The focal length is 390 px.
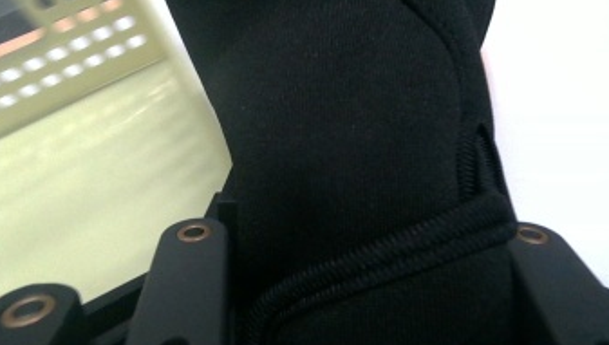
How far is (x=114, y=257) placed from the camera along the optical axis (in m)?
0.227

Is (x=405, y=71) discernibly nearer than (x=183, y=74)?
Yes

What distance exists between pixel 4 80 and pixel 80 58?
4.5 centimetres

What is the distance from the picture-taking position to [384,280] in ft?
0.222

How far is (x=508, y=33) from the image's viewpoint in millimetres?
276

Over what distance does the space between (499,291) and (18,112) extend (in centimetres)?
30.6

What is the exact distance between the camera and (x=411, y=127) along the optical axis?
75 millimetres

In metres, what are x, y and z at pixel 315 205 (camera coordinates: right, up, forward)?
(0.002, -0.006, 0.078)

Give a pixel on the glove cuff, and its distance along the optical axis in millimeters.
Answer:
(356, 192), 75 millimeters

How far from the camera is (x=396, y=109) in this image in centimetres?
7.6

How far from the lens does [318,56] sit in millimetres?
80

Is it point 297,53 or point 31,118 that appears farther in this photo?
point 31,118

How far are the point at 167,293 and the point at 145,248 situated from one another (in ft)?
0.596

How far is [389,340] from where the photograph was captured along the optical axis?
0.066 metres

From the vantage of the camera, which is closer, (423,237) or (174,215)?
(423,237)

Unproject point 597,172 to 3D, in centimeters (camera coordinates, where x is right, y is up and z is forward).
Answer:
(17.6, 0.0, 22.9)

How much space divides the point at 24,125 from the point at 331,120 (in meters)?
0.276

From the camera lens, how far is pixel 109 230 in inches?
9.22
